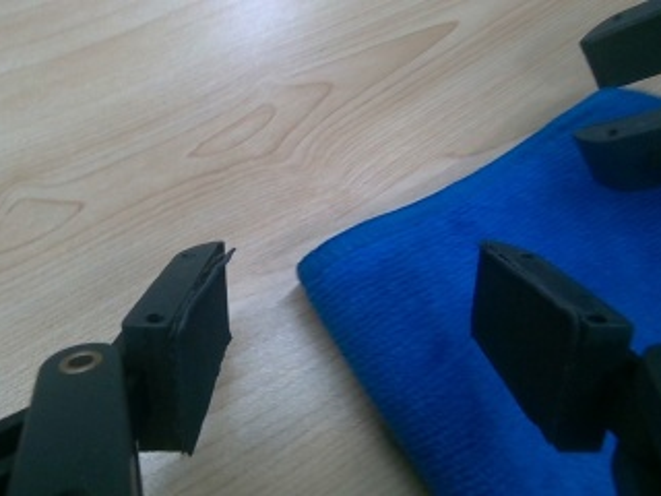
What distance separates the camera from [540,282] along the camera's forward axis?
3.16 inches

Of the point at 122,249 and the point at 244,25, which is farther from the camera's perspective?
the point at 244,25

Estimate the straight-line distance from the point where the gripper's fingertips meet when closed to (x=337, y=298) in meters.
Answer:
0.006

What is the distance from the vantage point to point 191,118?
0.156 m

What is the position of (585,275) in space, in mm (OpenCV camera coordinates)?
(74, 8, 134)

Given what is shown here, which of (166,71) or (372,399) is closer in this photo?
(372,399)

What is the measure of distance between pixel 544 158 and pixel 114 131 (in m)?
0.145

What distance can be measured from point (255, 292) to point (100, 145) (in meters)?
0.073

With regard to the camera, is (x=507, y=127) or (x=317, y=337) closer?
(x=317, y=337)

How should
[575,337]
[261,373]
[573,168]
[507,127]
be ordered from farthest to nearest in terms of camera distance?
[507,127] → [573,168] → [261,373] → [575,337]

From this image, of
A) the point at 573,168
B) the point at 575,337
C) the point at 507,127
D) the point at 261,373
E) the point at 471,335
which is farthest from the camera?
the point at 507,127

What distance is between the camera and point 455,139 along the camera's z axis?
0.171 metres

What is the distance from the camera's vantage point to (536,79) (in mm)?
193

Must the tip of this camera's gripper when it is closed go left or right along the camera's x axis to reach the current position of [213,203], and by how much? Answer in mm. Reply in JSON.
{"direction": "left", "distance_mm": 41}

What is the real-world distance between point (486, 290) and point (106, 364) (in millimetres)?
71

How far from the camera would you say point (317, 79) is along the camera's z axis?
173mm

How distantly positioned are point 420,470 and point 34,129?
158mm

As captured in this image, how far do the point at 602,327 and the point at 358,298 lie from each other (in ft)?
0.193

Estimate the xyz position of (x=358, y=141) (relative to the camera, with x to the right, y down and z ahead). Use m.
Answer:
(0.010, -0.038, 0.163)

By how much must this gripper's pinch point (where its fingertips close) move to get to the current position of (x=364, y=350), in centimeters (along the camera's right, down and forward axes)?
(0.6, 1.9, 0.1)

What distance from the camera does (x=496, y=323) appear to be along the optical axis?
90 millimetres

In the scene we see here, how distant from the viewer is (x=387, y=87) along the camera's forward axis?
0.581 feet

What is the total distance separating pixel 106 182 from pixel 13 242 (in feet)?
0.105

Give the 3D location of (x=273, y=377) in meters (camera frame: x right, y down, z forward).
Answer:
(-0.016, 0.036, 0.123)

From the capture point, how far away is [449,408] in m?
0.107

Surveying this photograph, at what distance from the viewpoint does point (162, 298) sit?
0.075m

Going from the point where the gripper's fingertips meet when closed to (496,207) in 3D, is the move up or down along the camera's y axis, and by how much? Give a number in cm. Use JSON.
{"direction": "up", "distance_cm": 1.9}
